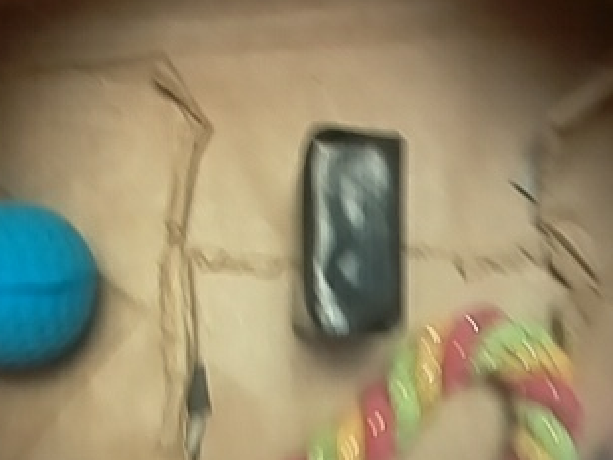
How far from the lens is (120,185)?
0.185 metres

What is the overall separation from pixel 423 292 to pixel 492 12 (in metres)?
0.086

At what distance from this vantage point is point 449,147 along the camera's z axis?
197 millimetres

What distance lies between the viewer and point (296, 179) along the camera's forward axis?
0.190m

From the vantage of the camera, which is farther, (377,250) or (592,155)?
(592,155)

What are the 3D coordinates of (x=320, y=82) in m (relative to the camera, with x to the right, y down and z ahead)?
(0.004, -0.043, 0.197)

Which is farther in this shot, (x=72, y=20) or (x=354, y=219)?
(x=72, y=20)

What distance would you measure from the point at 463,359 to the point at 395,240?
4.7 centimetres

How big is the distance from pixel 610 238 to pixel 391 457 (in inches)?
3.50

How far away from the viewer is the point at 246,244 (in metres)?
0.184

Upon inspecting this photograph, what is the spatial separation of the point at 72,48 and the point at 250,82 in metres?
0.052

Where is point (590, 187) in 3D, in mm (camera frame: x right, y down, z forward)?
(82, -13, 193)

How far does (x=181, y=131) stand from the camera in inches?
7.50

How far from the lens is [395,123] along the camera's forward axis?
0.645 feet

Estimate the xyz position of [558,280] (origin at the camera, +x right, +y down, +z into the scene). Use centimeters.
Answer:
(7.2, 1.4, 18.7)

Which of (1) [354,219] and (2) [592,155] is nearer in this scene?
(1) [354,219]

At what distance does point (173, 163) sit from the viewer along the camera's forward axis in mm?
188

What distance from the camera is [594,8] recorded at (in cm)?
20.2

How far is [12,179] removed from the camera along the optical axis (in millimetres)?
183

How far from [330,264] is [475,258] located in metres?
0.061

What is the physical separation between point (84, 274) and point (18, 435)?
2.01 inches
